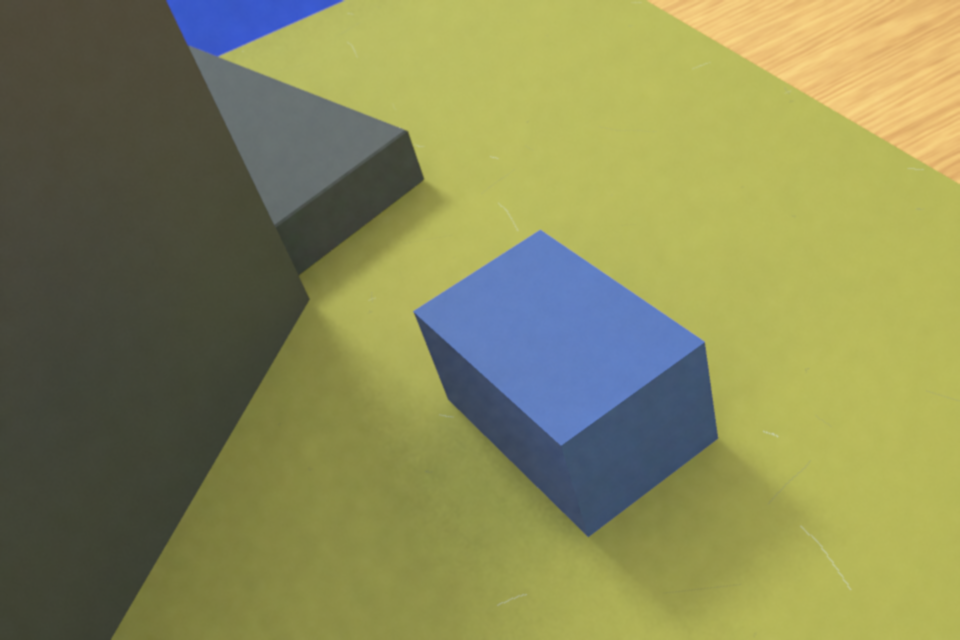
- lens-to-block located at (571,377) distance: 27.2cm
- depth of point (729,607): 25.7cm
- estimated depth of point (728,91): 42.1cm
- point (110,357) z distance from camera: 29.2cm
